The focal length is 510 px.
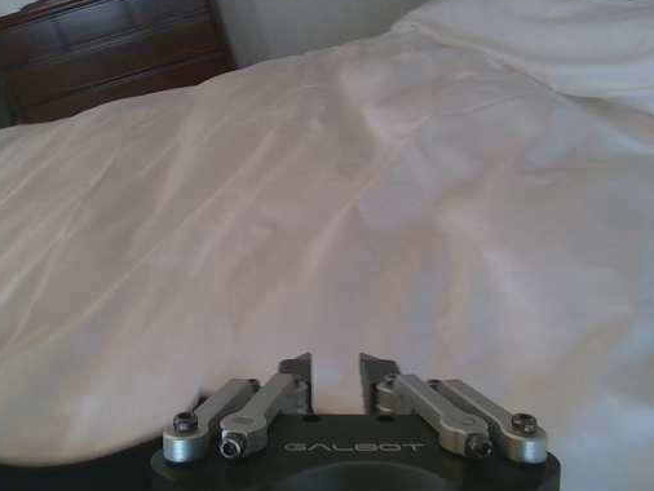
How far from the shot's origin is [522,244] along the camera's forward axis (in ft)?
1.178

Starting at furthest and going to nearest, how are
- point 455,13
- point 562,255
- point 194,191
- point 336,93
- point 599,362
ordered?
point 455,13, point 336,93, point 194,191, point 562,255, point 599,362

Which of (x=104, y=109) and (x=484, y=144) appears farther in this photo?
(x=104, y=109)

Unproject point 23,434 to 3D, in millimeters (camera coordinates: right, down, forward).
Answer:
(-190, 119, 307)

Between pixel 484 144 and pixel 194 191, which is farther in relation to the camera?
pixel 194 191

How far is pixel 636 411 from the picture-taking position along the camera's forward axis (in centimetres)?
24.3

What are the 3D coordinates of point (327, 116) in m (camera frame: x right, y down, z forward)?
(0.000, -0.180, 0.713)

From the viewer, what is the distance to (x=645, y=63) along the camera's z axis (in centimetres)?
51.0

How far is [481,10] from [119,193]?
0.671 metres

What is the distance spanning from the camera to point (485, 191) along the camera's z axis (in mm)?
427

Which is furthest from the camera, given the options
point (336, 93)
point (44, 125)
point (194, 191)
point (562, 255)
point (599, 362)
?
point (44, 125)

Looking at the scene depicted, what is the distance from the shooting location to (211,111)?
86.2cm

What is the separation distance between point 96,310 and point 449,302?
0.284 metres

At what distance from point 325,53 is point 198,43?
5.157 ft

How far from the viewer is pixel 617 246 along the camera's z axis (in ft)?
1.115

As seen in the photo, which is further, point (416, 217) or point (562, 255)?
point (416, 217)

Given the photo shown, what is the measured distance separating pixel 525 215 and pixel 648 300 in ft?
0.368

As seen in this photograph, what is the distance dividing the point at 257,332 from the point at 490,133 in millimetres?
319

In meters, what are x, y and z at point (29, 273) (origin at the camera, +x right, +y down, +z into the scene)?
(-0.297, 0.028, 0.491)

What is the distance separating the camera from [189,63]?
8.195ft

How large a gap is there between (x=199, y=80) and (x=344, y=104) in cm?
199.6

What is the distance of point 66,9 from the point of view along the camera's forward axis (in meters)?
2.303

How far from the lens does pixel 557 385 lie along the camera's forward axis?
265mm
